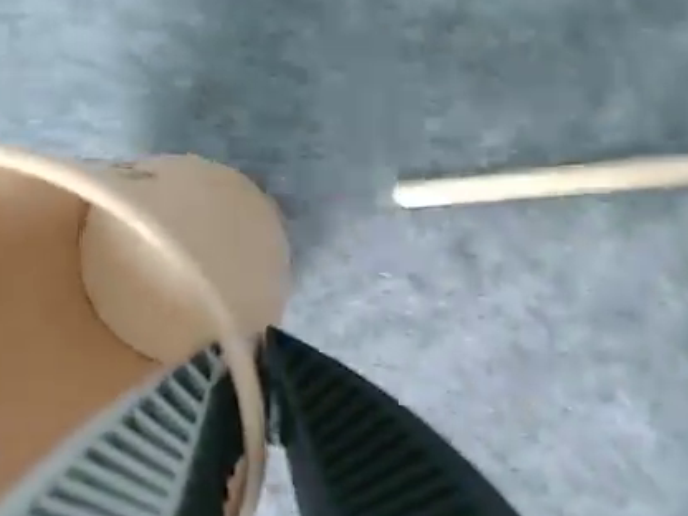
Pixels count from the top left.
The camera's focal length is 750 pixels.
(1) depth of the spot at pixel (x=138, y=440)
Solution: 9.9cm.
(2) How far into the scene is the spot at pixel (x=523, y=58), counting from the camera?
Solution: 18.6cm.
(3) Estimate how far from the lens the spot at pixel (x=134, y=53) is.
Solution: 19.6cm.
